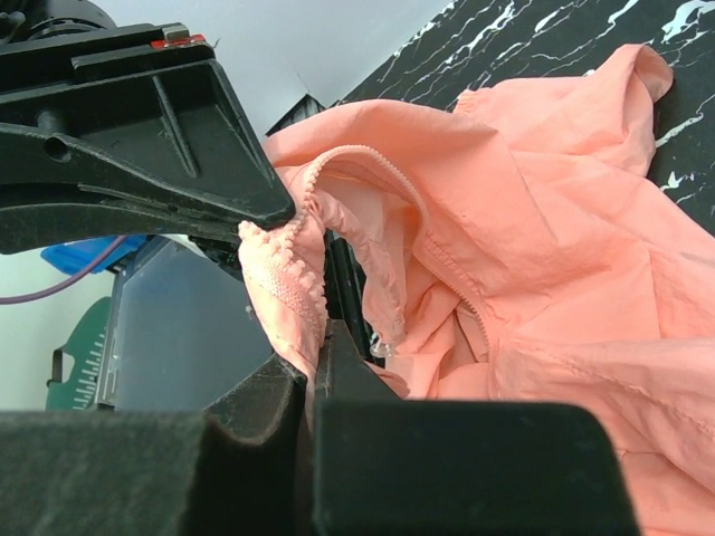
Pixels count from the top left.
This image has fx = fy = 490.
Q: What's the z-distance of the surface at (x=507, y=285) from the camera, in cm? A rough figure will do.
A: Around 33 cm.
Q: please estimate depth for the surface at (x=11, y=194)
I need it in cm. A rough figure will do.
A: Maybe 17 cm.
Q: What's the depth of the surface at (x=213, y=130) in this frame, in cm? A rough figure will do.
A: The depth is 17 cm.
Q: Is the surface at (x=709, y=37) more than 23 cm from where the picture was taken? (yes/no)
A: Yes.
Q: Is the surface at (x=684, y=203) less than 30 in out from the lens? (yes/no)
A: Yes.
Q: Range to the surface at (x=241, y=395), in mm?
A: About 87 mm.
